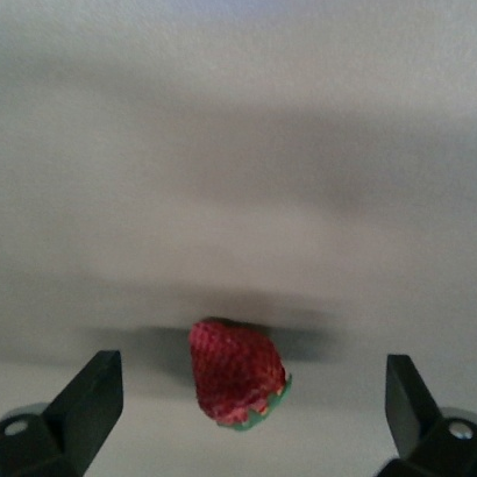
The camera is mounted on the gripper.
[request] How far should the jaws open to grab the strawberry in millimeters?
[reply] 30
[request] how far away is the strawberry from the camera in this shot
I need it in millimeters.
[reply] 146
